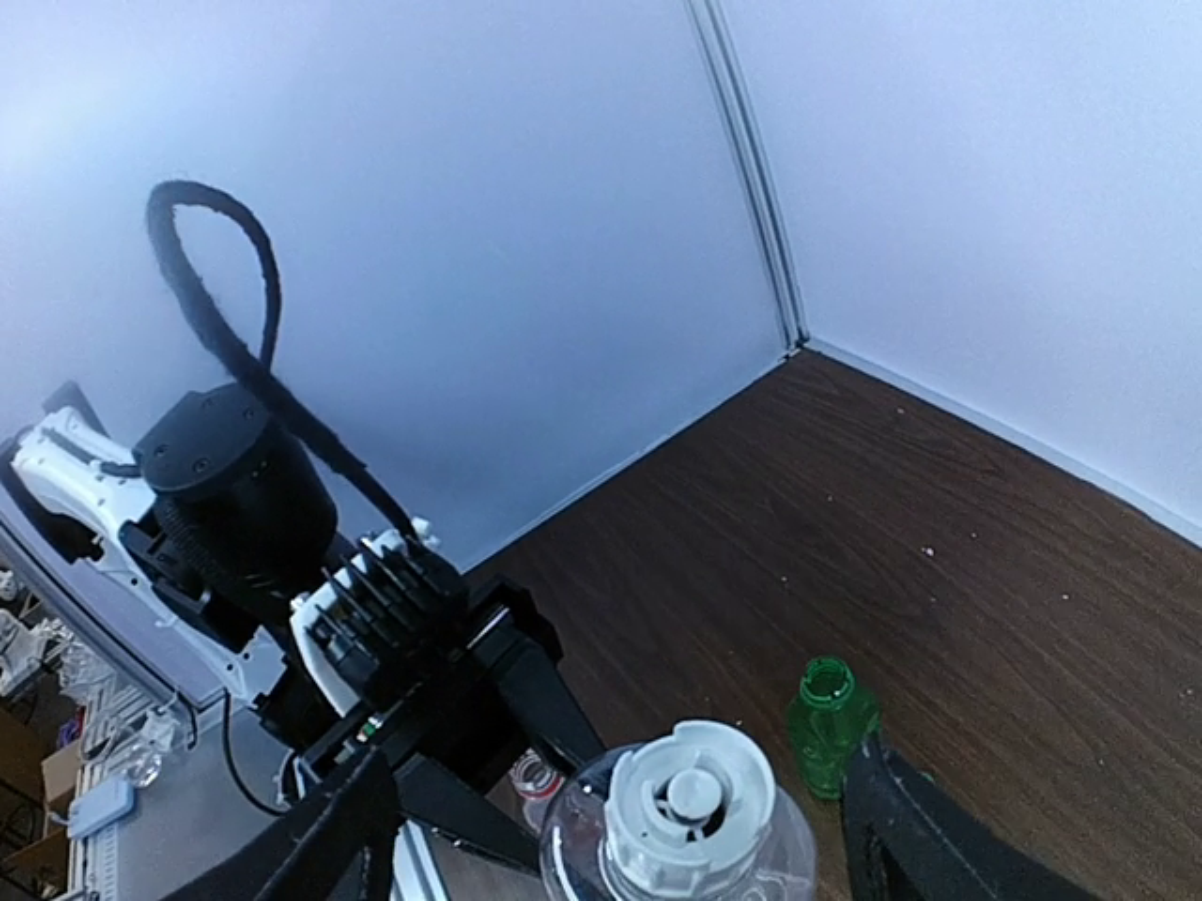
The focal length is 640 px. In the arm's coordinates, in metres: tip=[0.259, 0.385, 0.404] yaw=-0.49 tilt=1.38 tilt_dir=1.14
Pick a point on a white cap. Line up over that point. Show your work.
White cap: at (690, 802)
Going straight down, the gripper lands at: (648, 819)
Offset right in the image: about 0.008 m
Offset up in the image: about 0.002 m
Image right, in the arm's axes = (cos(yaw), sin(yaw)) = (cos(-0.49), sin(-0.49)) = (0.882, -0.471)
Image up, in the arm's axes = (-sin(yaw), cos(yaw)) = (0.471, 0.882)
Move = offset right * image right + offset up * image up = 0.008 * (0.882, -0.471) + 0.002 * (0.471, 0.882) = (0.008, -0.002) m
New position = tip + move = (0.259, 0.385) + (0.008, -0.002) = (0.267, 0.383) m
Distance to move = sqrt(0.008^2 + (-0.002)^2) = 0.008 m
Lined up before the move (within 0.02 m)? 0.008 < 0.02, so yes
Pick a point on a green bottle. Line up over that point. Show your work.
Green bottle: at (836, 712)
Going straight down, the gripper lands at: (648, 819)
Offset right in the image: about 0.050 m
Offset up in the image: about 0.136 m
Image right, in the arm's axes = (cos(yaw), sin(yaw)) = (cos(-0.49), sin(-0.49)) = (0.882, -0.471)
Image up, in the arm's axes = (-sin(yaw), cos(yaw)) = (0.471, 0.882)
Move = offset right * image right + offset up * image up = 0.050 * (0.882, -0.471) + 0.136 * (0.471, 0.882) = (0.108, 0.096) m
New position = tip + move = (0.259, 0.385) + (0.108, 0.096) = (0.367, 0.481) m
Distance to move = sqrt(0.108^2 + 0.096^2) = 0.144 m
Lined up before the move (within 0.02 m)? 0.144 >= 0.02, so no
